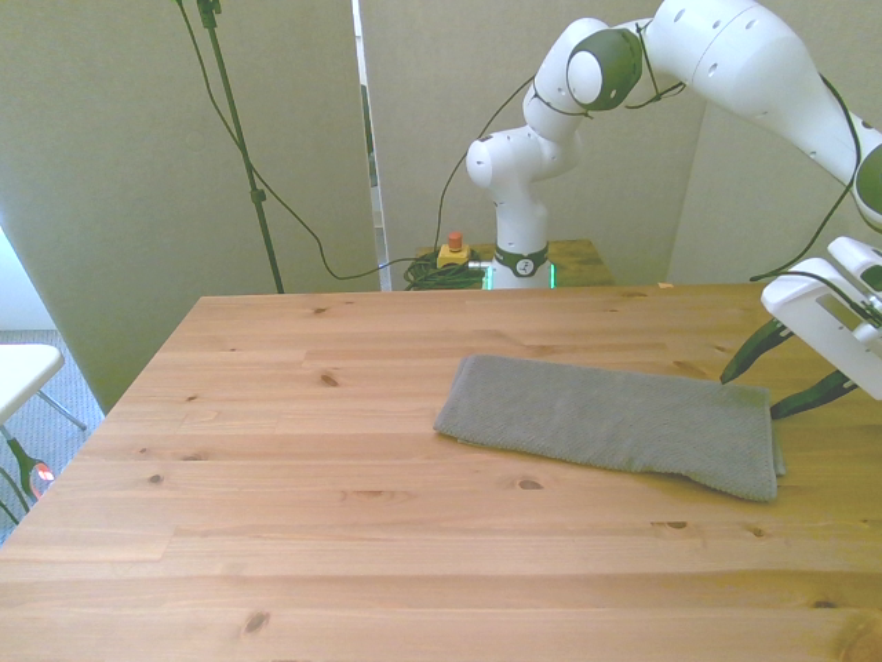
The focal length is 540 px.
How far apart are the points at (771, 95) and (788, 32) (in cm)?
6.6
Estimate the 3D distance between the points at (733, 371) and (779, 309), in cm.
9.5
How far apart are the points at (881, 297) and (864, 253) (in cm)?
4.8
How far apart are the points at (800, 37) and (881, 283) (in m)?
0.299
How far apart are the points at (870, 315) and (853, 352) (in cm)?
4.7
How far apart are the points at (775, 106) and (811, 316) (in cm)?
26.5
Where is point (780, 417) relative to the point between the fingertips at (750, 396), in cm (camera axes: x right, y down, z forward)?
3.4, 2.5, -0.6
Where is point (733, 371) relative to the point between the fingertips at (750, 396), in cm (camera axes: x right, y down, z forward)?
-3.3, -3.3, -2.3
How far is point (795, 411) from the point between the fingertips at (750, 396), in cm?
5.2
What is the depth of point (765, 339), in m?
0.624
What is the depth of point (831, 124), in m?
0.667
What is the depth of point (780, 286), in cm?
59.3
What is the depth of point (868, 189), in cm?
55.8
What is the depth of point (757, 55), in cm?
62.0
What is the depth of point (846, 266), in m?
0.551
